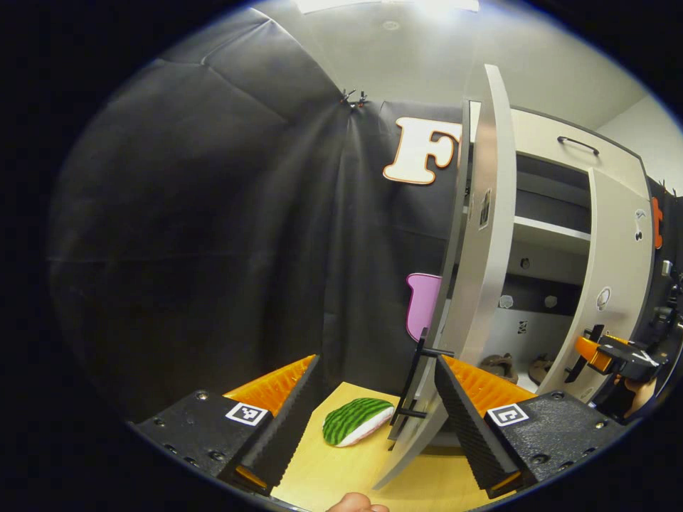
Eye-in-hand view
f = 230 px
Operator: If you measured straight from the surface at (418, 190) to the surface at (358, 123) with a ruler, what would you get?
Robot: 15.5 in
Operator: Tell me the distance from the viewpoint to the shoe cabinet located at (551, 235).
Robot: 12.8 in
Operator: What's the z-distance of the surface at (418, 190) from the camera?
Robot: 24.9 in
Operator: At what distance from the camera does the surface at (533, 124) appear?
Robot: 10.6 in
Operator: Which one's nearer, the surface at (457, 364) or the surface at (306, 115)?
Robot: the surface at (457, 364)
Operator: Can you tell if the surface at (289, 164) is closer to the camera than the surface at (358, 123)? (yes/no)
Robot: yes
Operator: What's the camera's distance to the surface at (343, 243)?
Robot: 27.9 in
